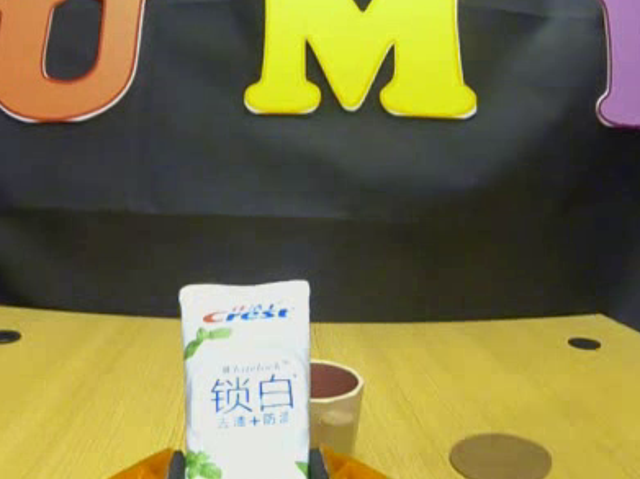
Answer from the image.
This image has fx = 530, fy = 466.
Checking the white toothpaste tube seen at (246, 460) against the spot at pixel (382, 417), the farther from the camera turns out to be the spot at pixel (382, 417).
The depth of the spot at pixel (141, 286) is 71.6cm.
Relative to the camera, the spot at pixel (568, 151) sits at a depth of 73.4cm.
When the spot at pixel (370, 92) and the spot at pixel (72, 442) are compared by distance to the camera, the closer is the spot at pixel (72, 442).
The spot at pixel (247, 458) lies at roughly 11.3cm from the camera.
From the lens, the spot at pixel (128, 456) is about 35.6cm away.
